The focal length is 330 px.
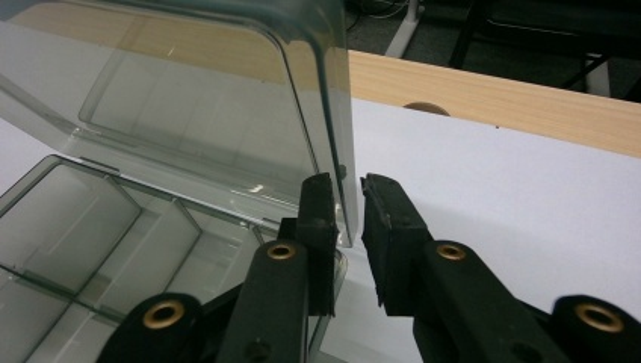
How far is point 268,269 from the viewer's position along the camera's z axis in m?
0.064

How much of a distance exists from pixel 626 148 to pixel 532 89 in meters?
0.089

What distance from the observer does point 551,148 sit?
0.771ft

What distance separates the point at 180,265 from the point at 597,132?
344 mm

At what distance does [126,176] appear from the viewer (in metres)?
0.193

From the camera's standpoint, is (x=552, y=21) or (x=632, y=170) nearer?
(x=632, y=170)

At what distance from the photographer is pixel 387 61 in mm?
348

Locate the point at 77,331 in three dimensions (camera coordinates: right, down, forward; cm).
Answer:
(-10.4, 6.5, 14.0)

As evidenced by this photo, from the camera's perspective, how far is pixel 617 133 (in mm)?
276

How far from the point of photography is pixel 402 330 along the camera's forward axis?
17.4 centimetres

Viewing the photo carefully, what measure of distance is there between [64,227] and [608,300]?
0.982 ft

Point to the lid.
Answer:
(188, 97)

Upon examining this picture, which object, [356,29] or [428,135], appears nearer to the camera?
[428,135]

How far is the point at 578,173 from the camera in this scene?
0.223m

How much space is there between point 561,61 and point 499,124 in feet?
4.582

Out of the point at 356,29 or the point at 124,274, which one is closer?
the point at 124,274

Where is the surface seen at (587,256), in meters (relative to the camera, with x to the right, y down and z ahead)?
(0.157, 0.044, 0.191)

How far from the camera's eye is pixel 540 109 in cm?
29.7
